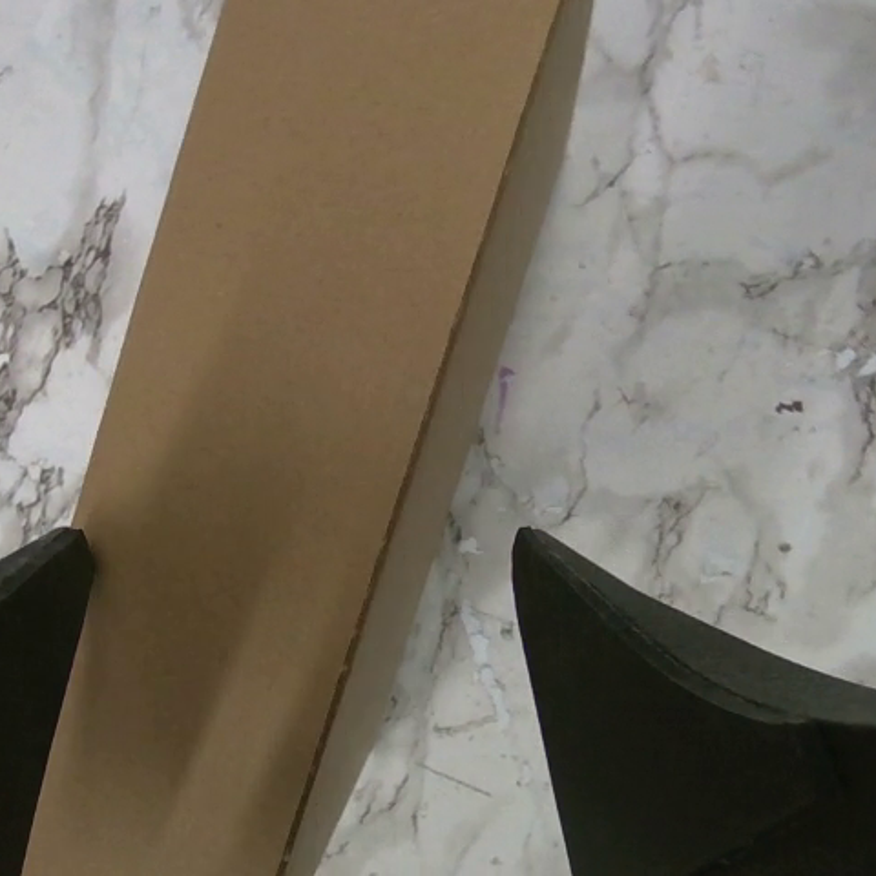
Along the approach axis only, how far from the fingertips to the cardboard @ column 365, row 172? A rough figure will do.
4 centimeters
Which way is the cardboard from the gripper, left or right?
right
